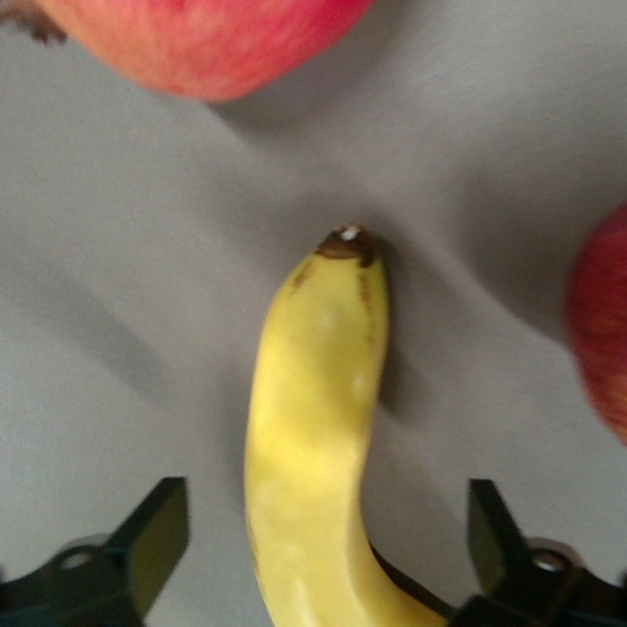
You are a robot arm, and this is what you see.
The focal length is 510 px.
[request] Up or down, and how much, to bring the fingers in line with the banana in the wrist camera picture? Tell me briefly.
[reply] Approximately 2.1 centimetres down.
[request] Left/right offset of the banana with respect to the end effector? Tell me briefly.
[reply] Around 0.2 centimetres left.
